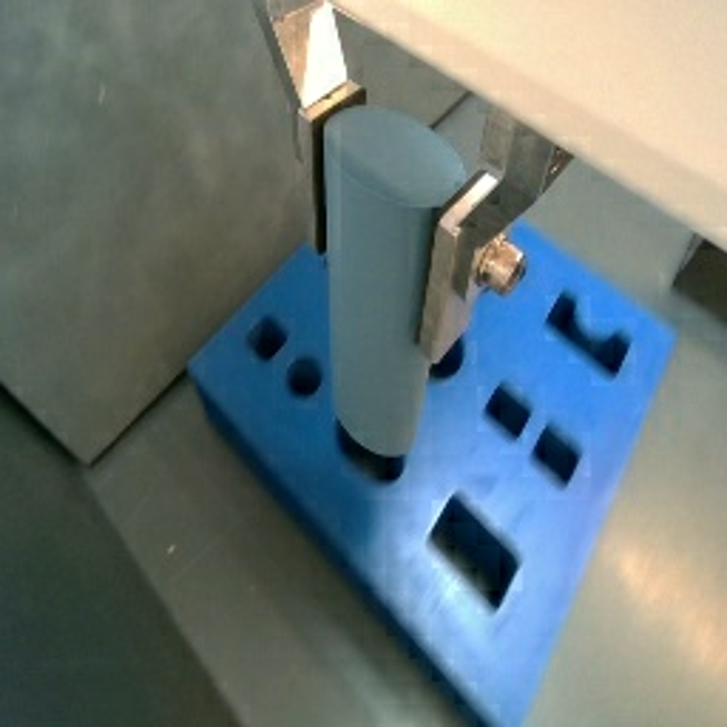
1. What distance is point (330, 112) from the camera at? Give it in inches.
It's 5 inches away.
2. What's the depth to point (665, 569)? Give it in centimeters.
The depth is 28 centimeters.
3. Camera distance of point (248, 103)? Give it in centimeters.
About 34 centimeters.
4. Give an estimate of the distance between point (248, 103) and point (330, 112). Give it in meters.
Estimated: 0.24 meters.
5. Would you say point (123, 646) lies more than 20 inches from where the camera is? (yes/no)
No.
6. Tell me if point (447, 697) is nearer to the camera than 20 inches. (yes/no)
Yes.
